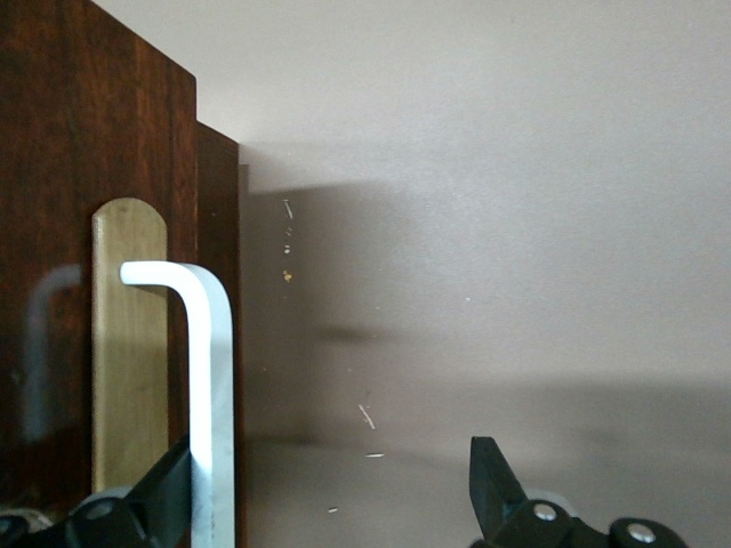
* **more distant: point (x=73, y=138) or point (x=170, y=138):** Point (x=170, y=138)
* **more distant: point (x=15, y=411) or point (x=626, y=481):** Point (x=626, y=481)
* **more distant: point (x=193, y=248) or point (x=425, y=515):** Point (x=425, y=515)
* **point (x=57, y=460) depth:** 5.3 inches
